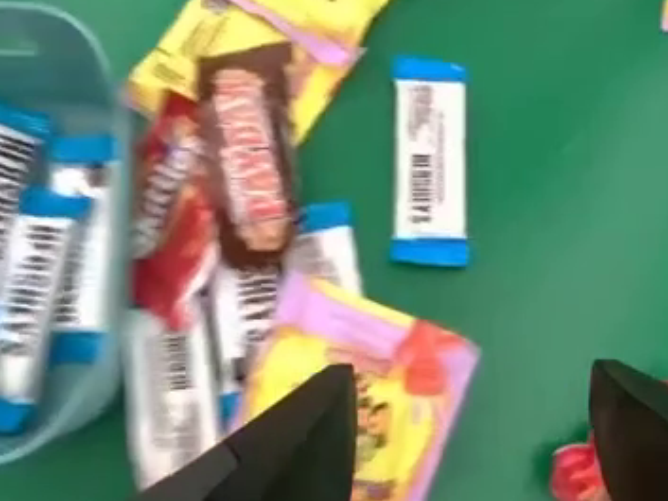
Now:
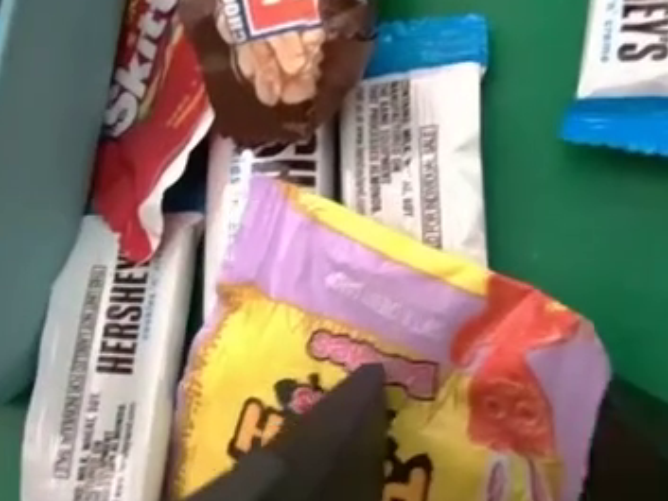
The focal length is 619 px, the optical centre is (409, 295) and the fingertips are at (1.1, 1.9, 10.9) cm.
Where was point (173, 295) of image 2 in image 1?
[204, 347]
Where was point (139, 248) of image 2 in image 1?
[180, 323]
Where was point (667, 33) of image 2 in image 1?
[430, 210]
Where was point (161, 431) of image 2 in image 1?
[217, 416]
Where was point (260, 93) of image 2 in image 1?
[253, 246]
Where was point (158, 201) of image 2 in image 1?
[187, 298]
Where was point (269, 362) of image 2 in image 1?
[303, 365]
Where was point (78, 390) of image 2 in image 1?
[158, 402]
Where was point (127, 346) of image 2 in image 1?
[183, 375]
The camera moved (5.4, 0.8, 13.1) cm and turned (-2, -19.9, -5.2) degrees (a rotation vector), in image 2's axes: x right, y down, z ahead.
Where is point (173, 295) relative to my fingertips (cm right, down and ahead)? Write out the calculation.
Match in image 1: (204, 347)
Lens distortion: small
Corrected for the turn = (204, 347) rotated by (2, 19.9, 5.2) degrees = (423, 315)
Parallax in x = 423 − 173 = 250 px
Pixels from centre = 423 − 409 = 14 px
Depth = (focal length × move right − pixels from centre × move ahead) ÷ parallax = (619 × 5.4 − 14 × 13.1) ÷ 250 = (3342.6 − 183.4) ÷ 250 = 3159.2 ÷ 250 = 12.6 cm
Right of the camera = (x − centre x) × depth ÷ focal length = (173 − 409) × 12.6 ÷ 619 = -4.8 cm
Down from the camera = (y − centre y) × depth ÷ focal length = (295 − 295) × 12.6 ÷ 619 = 0.0 cm
Offset = (right, down, depth) − fingertips = (-4.8, 0.0, 12.6) − (1.1, 1.9, 10.9) = (-5.9, -1.9, 1.7) cm
Between the fingers? no
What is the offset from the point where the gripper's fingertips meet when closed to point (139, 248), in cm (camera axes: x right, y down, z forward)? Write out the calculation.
Match in image 1: (180, 323)
Lens distortion: small
Corrected for the turn = (180, 323) rotated by (2, 19.9, 5.2) degrees = (404, 290)
Parallax in x = 404 − 139 = 265 px
Pixels from centre = 404 − 409 = -5 px
Depth = (focal length × move right − pixels from centre × move ahead) ÷ parallax = (619 × 5.4 − (-5) × 13.1) ÷ 265 = (3342.6 − (-65.5)) ÷ 265 = 3408.1 ÷ 265 = 12.9 cm
Right of the camera = (x − centre x) × depth ÷ focal length = (139 − 409) × 12.9 ÷ 619 = -5.6 cm
Down from the camera = (y − centre y) × depth ÷ focal length = (248 − 295) × 12.9 ÷ 619 = -1.0 cm
Offset = (right, down, depth) − fingertips = (-5.6, -1.0, 12.9) − (1.1, 1.9, 10.9) = (-6.7, -2.9, 2.0) cm
Between the fingers? no
